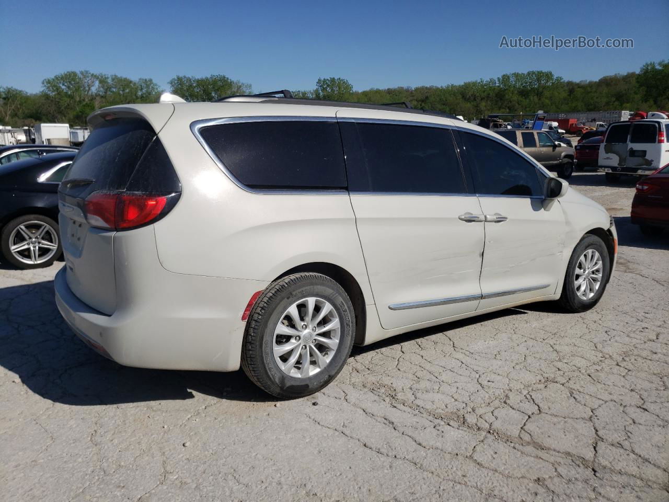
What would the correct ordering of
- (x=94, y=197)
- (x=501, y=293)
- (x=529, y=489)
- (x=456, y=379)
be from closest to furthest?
(x=529, y=489) < (x=94, y=197) < (x=456, y=379) < (x=501, y=293)

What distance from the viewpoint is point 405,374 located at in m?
3.85

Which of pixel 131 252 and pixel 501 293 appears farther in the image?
pixel 501 293

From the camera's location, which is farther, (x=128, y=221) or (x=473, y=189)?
(x=473, y=189)

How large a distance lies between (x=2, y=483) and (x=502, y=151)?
407 cm

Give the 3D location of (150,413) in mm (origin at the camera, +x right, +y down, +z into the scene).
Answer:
(-1095, 967, 3297)

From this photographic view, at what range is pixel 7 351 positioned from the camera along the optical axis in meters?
4.23

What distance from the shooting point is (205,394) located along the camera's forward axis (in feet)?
11.6

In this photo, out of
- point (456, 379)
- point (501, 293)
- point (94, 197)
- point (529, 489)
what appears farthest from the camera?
point (501, 293)

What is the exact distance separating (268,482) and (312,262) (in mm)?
1274

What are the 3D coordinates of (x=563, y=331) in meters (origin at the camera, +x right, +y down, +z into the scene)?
(1.98, 0.70, 4.77)

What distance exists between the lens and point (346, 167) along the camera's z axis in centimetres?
364

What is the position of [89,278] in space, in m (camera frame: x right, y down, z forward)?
(-1.42, 0.16, 3.21)

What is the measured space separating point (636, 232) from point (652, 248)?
148cm

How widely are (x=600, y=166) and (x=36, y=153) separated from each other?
15372mm

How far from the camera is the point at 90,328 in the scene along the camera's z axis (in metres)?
3.12

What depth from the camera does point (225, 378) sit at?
12.4 feet

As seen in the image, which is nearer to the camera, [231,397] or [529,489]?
[529,489]

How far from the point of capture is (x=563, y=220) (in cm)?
489

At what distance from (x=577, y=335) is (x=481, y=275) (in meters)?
1.11

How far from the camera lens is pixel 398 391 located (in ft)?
11.8

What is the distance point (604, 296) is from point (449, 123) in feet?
9.52

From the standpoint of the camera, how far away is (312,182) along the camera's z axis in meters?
3.46
